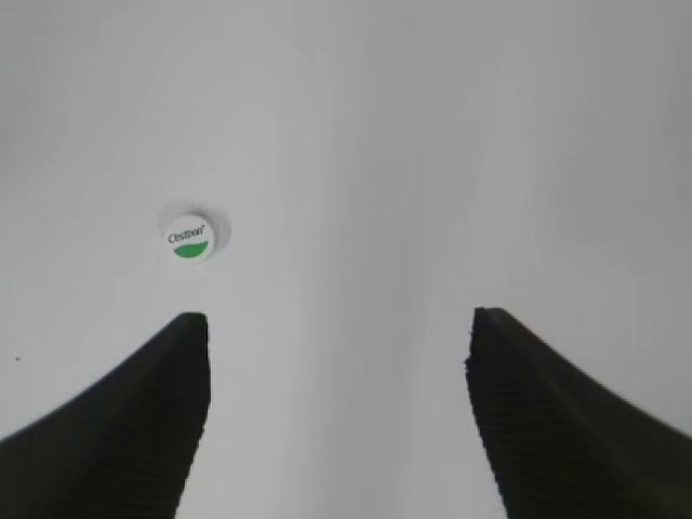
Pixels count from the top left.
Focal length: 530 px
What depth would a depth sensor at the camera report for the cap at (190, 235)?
approximately 31.9 centimetres

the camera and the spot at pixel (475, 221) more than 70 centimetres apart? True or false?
false

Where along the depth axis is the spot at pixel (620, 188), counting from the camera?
approximately 35.0 centimetres

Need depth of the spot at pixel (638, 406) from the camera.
approximately 35.4 centimetres

